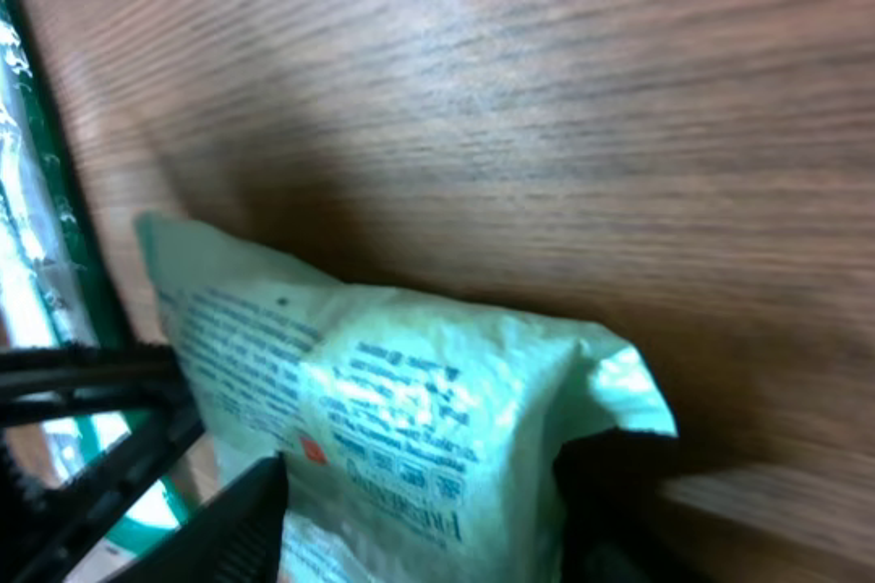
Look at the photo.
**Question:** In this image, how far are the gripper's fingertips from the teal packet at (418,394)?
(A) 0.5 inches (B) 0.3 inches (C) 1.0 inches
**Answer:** C

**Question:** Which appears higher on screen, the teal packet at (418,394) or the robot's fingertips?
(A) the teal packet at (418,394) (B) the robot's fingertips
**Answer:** A

